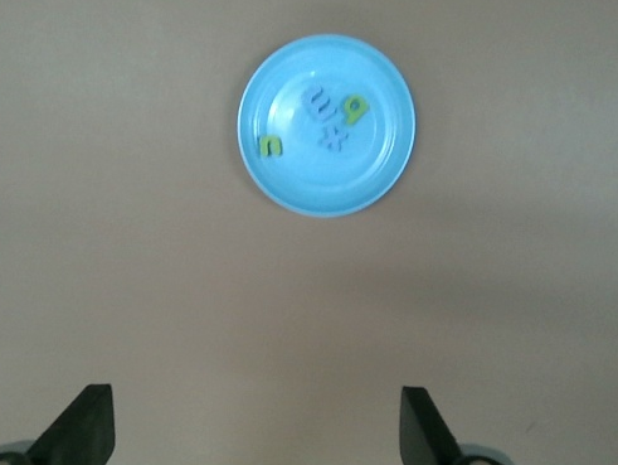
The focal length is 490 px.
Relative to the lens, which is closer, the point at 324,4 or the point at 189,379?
the point at 324,4

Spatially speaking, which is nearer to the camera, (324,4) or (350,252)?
(324,4)

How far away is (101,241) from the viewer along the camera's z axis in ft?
1.95

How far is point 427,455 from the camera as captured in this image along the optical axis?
0.12 meters

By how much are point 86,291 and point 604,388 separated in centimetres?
68.1

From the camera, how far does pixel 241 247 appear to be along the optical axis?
60.0 centimetres

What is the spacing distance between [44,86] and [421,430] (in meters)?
0.59

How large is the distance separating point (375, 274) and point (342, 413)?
0.20 meters

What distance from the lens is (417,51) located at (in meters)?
0.56

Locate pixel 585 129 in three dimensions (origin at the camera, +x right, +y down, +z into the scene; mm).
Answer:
(323, -121, 580)

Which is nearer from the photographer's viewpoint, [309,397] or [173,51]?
[173,51]

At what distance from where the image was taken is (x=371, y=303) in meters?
0.62

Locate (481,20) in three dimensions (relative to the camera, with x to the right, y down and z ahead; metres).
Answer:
(0.194, -0.238, 0.554)

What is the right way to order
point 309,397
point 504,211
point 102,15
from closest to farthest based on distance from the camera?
1. point 102,15
2. point 504,211
3. point 309,397

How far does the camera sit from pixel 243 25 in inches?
21.61

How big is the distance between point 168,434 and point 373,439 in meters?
0.28

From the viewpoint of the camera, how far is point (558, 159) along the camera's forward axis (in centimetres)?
58.7

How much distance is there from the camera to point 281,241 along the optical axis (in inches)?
23.60

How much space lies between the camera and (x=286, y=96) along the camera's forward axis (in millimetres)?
559

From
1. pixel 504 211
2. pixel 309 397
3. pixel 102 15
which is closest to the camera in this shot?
pixel 102 15

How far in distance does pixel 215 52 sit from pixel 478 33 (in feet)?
0.98

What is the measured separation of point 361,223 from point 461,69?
210mm

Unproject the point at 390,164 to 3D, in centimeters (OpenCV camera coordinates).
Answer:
(9.4, -7.9, 56.8)
